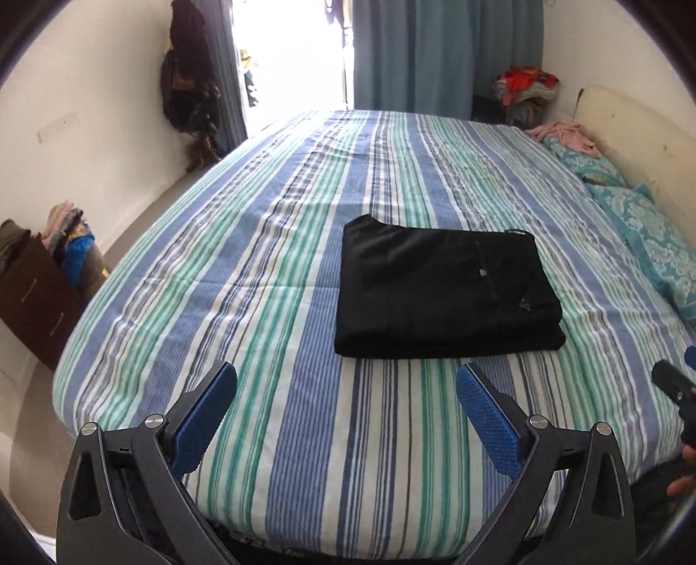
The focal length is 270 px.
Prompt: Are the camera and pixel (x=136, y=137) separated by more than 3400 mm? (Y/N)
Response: N.

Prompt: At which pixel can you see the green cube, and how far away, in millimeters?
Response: The camera can't see the green cube from here.

